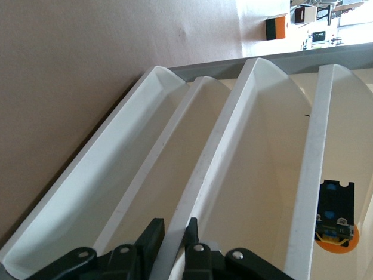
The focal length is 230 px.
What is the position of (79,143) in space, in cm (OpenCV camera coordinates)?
(-11.2, 0.3, 24.2)

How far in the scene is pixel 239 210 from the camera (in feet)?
0.698

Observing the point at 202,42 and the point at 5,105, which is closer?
the point at 5,105

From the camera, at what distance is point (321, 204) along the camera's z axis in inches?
6.76

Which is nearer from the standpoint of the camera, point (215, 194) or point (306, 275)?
point (306, 275)

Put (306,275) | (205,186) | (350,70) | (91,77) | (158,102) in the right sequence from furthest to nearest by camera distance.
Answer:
(158,102) → (91,77) → (350,70) → (205,186) → (306,275)

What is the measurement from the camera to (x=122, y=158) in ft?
0.864

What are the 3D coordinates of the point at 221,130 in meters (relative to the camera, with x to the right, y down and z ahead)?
(0.027, -0.008, 0.184)

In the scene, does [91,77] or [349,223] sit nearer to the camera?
[349,223]

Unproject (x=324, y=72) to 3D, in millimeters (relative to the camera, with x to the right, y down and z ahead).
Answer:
(123, -61, 207)

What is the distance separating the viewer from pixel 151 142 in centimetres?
30.1

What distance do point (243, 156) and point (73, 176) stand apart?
16.0 cm

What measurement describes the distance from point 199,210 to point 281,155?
0.515 ft

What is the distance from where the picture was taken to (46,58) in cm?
20.9

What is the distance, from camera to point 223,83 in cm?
27.8

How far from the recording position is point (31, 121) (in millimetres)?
202

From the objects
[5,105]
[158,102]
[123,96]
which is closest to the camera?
[5,105]

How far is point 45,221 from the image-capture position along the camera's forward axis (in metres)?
0.195

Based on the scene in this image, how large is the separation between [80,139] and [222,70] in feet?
0.572

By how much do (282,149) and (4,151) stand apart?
0.270 metres

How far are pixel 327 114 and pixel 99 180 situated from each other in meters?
0.217

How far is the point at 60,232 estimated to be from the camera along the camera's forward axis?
20.9 centimetres

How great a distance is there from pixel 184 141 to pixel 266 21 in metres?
0.749
